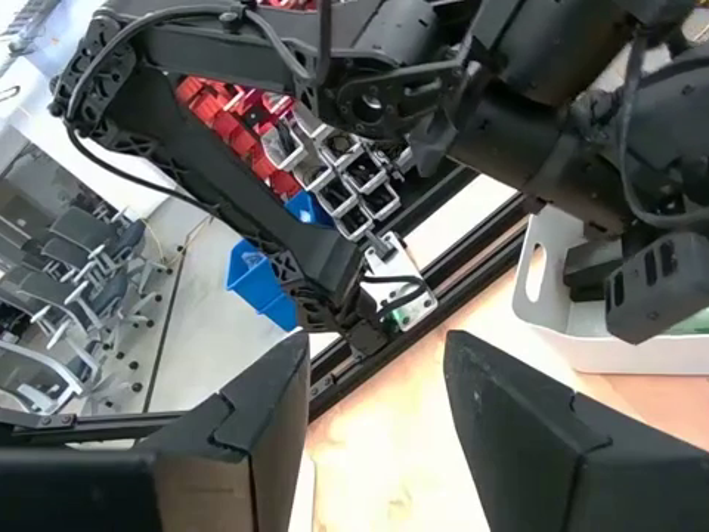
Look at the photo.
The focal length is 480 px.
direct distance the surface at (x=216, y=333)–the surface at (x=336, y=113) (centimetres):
294.8
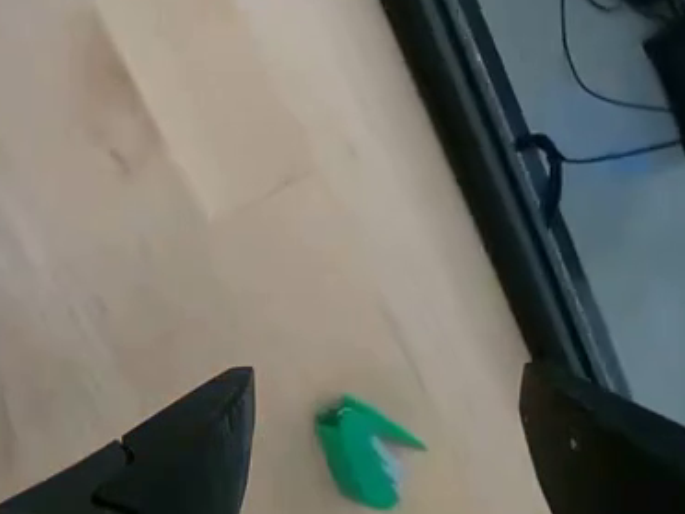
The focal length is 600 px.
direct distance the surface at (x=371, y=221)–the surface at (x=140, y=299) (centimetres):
9.4
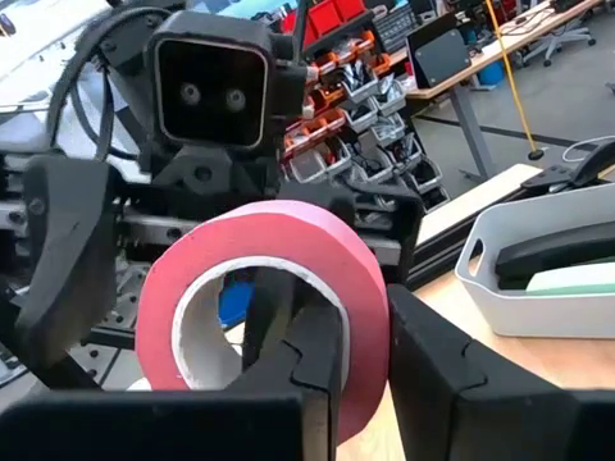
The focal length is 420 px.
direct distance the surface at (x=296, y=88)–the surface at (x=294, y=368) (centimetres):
13.4
